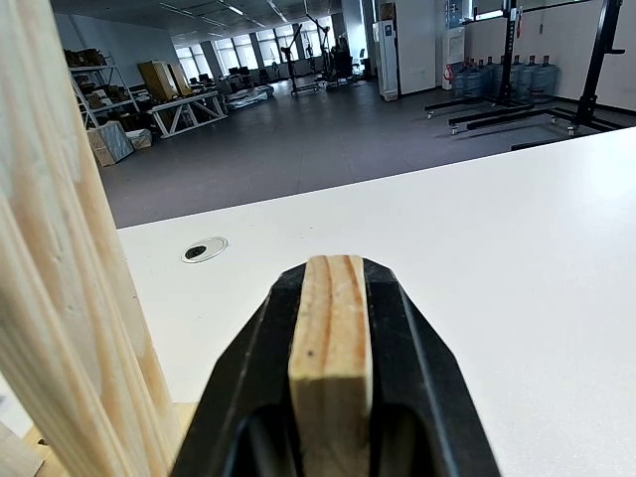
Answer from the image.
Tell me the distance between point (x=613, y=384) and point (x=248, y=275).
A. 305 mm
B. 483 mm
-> A
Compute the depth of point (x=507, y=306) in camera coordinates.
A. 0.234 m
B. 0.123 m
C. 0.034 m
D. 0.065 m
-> A
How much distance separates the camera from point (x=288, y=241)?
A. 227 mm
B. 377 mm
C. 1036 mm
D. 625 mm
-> B
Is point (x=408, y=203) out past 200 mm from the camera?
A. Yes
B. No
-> A
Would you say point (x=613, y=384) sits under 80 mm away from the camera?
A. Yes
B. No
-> B
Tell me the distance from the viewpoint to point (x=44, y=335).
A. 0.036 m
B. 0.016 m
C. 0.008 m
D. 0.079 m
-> D
